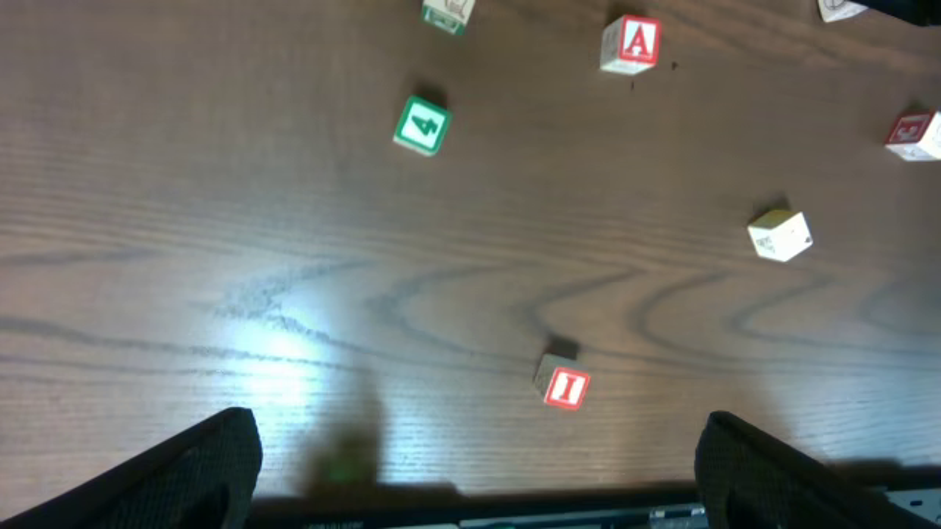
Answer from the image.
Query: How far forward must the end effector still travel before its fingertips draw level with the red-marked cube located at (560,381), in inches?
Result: 8.6 inches.
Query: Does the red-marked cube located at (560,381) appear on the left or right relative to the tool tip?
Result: Right.
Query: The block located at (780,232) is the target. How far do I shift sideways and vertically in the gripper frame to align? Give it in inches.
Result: Right by 9.6 inches; down by 2.8 inches.
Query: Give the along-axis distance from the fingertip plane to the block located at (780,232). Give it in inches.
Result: 11.1 inches.
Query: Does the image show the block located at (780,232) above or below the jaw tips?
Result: Above.
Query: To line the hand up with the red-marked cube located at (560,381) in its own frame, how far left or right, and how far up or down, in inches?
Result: Right by 2.6 inches; down by 6.6 inches.
